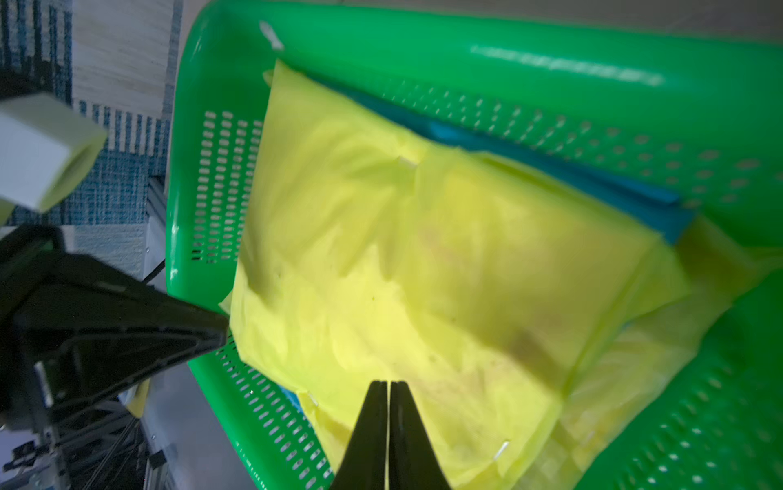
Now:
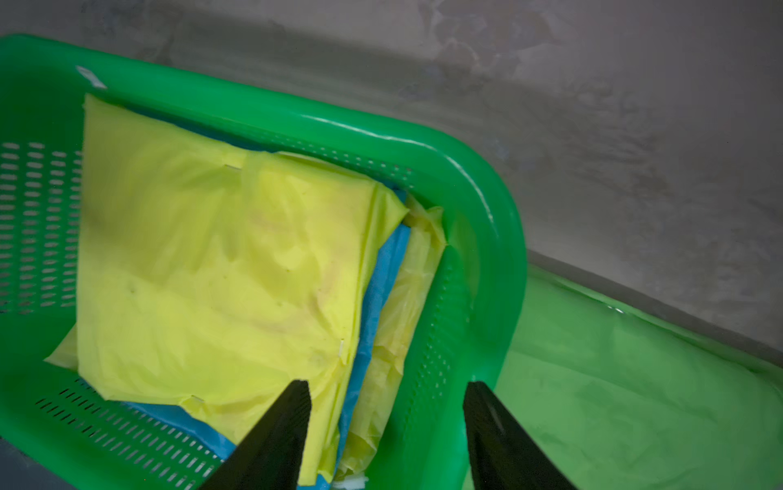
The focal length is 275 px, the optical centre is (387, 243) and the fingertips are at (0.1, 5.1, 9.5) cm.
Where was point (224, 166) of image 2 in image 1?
[397, 158]
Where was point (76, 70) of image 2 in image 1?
[260, 27]
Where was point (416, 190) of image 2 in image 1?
[727, 209]
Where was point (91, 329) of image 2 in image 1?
[241, 296]
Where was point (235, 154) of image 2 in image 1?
[414, 145]
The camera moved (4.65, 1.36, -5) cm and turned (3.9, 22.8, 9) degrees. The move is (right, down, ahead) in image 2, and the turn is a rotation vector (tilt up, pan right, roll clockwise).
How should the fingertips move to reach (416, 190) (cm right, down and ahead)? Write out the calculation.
Same point in image 1: (727, 209)
Lens distortion: small
Without the rotation = (727, 209) rotated by (-3.9, -22.8, -9) degrees = (529, 205)
Disparity in x = 529 − 416 = 113 px
Pixels from centre = 529 − 387 = 142 px
Depth = (focal length × move right − pixels from centre × move ahead) ÷ disparity = (275 × 4.65 − 142 × (-5)) ÷ 113 = (1278.75 − (-710)) ÷ 113 = 1988.75 ÷ 113 = 17.6 cm
Right of the camera ≈ 1.9 cm
Down from the camera ≈ -3.2 cm
Offset = (right, down, depth) − fingertips = (1.9, -3.2, 17.6) − (0.1, 5.1, 9.5) = (1.8, -8.3, 8.1) cm
Between the fingers? no
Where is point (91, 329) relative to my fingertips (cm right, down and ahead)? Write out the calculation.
Same point in image 1: (241, 296)
Lens distortion: small
Without the rotation = (241, 296) rotated by (-3.9, -22.8, -9) degrees = (63, 383)
Disparity in y = 383 − 329 = 54 px
Pixels from centre = 383 − 243 = 140 px
Depth = (focal length × move down − pixels from centre × move ahead) ÷ disparity = (275 × 1.36 − 140 × (-5)) ÷ 54 = (374 − (-700)) ÷ 54 = 1074 ÷ 54 = 19.9 cm
Right of the camera ≈ -21.4 cm
Down from the camera ≈ 5.8 cm
Offset = (right, down, depth) − fingertips = (-21.4, 5.8, 19.9) − (0.1, 5.1, 9.5) = (-21.5, 0.7, 10.4) cm
Between the fingers? no
